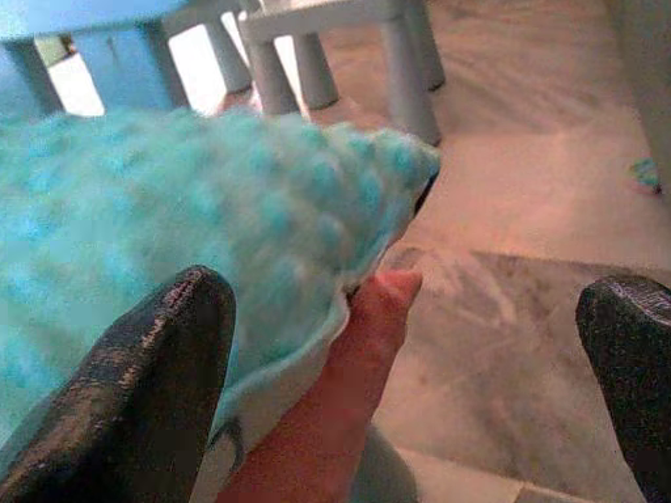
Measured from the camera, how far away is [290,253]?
17.0cm

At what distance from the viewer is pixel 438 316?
2.463ft

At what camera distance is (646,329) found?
0.08 m

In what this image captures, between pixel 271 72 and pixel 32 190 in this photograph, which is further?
pixel 271 72

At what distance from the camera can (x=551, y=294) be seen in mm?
725

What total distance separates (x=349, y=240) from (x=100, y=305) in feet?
0.30

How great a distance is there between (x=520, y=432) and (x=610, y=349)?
0.56m

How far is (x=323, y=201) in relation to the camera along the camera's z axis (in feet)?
0.63

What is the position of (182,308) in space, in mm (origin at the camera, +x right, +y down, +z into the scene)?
(-23, 9, 82)

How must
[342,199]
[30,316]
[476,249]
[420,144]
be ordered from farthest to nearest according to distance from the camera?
[476,249], [420,144], [342,199], [30,316]

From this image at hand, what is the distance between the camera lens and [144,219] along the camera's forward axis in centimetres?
16.0

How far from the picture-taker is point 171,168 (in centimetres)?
18.2

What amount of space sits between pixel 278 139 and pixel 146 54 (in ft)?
0.43

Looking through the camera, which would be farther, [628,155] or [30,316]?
[628,155]

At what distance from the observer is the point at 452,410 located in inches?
25.24

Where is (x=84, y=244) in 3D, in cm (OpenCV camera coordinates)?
(-7.2, -0.2, 15.8)

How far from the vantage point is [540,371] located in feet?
2.13

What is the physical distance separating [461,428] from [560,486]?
12.3 cm

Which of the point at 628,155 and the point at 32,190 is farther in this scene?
the point at 628,155

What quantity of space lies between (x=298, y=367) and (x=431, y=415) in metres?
0.53

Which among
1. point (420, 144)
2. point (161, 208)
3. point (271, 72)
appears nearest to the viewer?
point (161, 208)

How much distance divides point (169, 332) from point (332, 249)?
0.11 meters

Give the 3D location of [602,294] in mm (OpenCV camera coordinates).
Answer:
(47, 8, 92)
